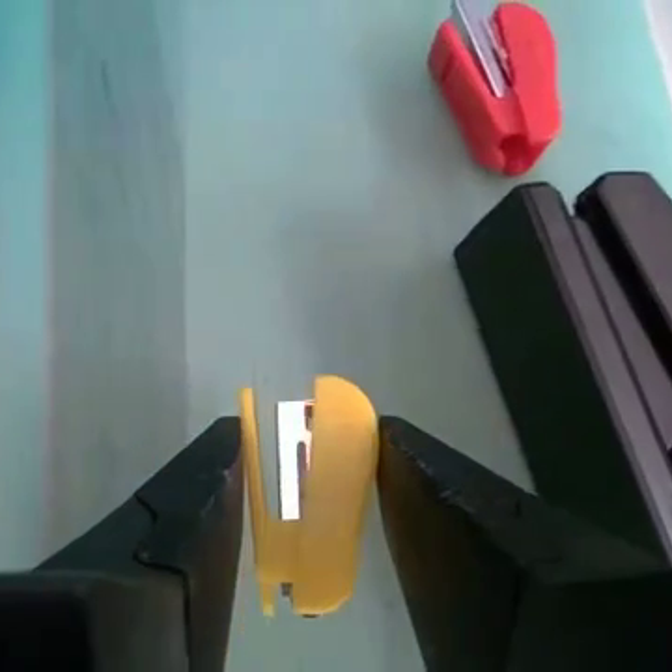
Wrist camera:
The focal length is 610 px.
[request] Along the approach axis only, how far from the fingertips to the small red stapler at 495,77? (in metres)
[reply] 0.066m from the fingertips.
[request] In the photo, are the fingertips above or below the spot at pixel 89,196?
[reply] The fingertips appear below the spot at pixel 89,196 in the photo.
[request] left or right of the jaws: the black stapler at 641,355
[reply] Should be right.
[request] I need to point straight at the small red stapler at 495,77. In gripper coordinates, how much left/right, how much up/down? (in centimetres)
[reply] Move the gripper 4.9cm to the right and 6.4cm up.
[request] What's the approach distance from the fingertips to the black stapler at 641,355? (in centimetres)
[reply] About 1.3cm, forward only.
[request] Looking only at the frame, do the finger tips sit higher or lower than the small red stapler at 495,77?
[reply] In the frame, the finger tips appear lower than the small red stapler at 495,77.
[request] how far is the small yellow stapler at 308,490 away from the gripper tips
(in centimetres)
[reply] Around 1.2cm, I'd say.
